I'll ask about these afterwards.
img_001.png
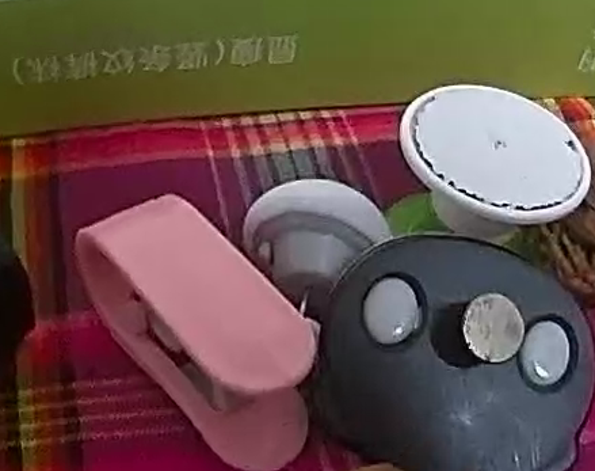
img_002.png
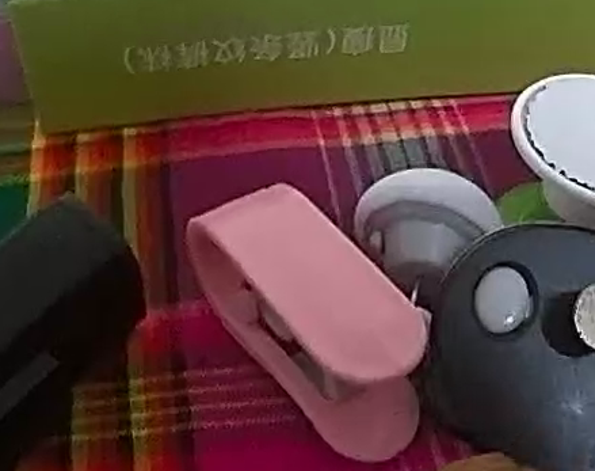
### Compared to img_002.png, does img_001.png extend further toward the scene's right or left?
right

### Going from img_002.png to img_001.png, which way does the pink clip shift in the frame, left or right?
left

